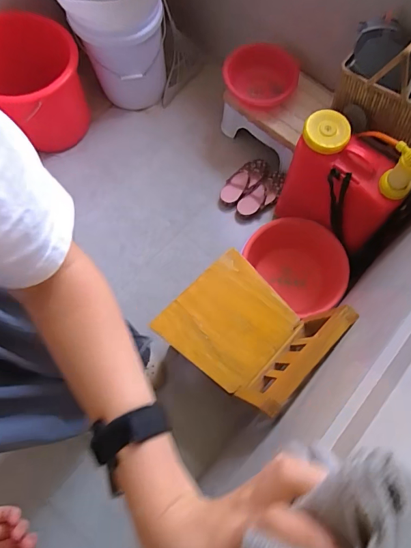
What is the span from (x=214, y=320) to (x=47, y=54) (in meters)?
0.981

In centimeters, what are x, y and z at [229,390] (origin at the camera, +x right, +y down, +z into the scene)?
(6.2, 28.8, 94.5)

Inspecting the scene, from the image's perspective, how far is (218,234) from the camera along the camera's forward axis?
1416 millimetres

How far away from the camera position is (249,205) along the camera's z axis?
56.89 inches

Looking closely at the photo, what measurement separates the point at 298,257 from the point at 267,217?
0.685 feet

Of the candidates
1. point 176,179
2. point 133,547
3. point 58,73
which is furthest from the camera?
point 176,179

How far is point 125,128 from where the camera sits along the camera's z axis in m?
1.609

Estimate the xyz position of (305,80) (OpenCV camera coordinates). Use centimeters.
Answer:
(36.3, -69.3, 136.5)

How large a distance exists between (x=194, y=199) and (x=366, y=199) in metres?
0.663

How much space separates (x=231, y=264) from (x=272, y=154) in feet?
2.048

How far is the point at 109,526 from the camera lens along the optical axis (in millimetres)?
1183

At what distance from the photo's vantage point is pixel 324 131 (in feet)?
3.367

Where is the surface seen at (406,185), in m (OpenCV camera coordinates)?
(0.527, -0.234, 0.964)

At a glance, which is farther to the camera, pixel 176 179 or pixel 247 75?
pixel 176 179

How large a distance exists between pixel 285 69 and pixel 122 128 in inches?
27.00

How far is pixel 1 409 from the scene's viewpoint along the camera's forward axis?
68.7 cm

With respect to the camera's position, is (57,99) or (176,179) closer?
(57,99)

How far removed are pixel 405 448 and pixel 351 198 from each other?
69.3 centimetres

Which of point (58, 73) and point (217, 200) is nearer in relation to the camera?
point (58, 73)

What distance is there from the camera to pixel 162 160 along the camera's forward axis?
1566 millimetres

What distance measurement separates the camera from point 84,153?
1.556m

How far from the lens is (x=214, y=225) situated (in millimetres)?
1440

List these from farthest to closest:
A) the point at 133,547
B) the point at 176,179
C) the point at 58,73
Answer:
the point at 176,179
the point at 58,73
the point at 133,547
